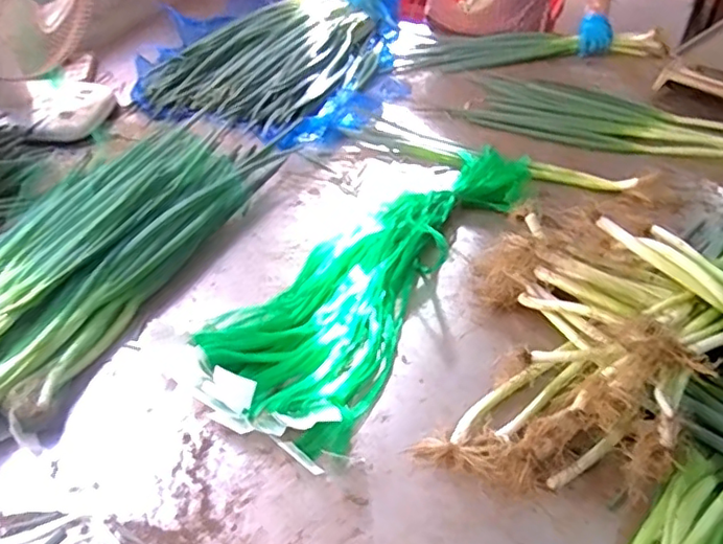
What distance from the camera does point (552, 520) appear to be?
708 mm

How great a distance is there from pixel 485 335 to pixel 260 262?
0.387 meters

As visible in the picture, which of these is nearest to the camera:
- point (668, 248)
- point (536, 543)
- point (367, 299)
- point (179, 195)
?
point (536, 543)

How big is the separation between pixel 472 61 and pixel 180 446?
1.143m

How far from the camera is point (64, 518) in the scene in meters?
0.716

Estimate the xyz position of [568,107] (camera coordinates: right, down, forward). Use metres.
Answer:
(0.459, -0.364, 1.365)

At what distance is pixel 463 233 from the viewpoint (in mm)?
1079

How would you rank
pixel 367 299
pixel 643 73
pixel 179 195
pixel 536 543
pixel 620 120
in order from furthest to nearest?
1. pixel 643 73
2. pixel 620 120
3. pixel 179 195
4. pixel 367 299
5. pixel 536 543

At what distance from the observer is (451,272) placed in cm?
100.4

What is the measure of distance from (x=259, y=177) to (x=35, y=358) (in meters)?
0.527

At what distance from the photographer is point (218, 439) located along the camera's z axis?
788 millimetres

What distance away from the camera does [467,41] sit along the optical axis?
61.51 inches

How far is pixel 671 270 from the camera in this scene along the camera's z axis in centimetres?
78.0

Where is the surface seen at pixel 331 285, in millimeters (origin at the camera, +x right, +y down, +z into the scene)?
(-46, 20, 959)

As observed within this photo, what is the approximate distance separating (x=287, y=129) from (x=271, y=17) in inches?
16.46

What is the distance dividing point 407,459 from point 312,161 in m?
0.670

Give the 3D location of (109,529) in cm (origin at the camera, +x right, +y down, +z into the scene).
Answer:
(-29.0, 29.6, 70.8)

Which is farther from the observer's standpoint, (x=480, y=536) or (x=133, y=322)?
(x=133, y=322)

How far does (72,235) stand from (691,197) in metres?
1.075

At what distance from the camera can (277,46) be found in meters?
1.453

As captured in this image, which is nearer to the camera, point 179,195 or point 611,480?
point 611,480

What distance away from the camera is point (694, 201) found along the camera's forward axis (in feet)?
3.693

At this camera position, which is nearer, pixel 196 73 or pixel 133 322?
pixel 133 322
